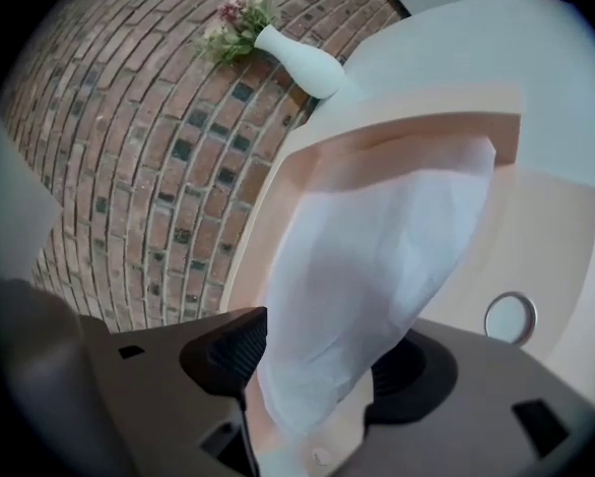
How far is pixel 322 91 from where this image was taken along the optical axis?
0.28 metres

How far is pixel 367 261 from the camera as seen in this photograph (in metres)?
0.13

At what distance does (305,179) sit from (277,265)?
0.14 m

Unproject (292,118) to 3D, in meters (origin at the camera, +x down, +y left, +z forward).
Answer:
(-0.331, 0.018, 0.361)

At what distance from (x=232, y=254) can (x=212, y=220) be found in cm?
11.8

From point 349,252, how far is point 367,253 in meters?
0.02

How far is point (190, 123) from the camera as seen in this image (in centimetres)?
27.5

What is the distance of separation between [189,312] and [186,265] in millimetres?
192

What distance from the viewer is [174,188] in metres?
0.32

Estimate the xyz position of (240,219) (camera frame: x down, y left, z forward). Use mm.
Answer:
(-53, 161, 419)

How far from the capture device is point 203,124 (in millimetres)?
288

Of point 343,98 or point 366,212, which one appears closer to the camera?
point 366,212

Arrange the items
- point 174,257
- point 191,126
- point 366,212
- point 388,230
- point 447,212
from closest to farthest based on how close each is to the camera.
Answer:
point 447,212, point 388,230, point 366,212, point 191,126, point 174,257

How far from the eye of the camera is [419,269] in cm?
8.7

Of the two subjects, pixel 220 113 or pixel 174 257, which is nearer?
pixel 220 113

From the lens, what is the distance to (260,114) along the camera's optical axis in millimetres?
328

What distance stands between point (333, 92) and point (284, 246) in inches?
14.77

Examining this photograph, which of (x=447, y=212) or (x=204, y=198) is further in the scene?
(x=204, y=198)

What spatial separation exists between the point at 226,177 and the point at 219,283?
0.32 metres

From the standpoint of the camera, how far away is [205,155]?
32.0 cm

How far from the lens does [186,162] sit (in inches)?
12.13

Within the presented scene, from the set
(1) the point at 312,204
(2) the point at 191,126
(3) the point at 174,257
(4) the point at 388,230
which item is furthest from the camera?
(3) the point at 174,257

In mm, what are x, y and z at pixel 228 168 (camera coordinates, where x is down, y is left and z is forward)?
(-175, 176, 356)
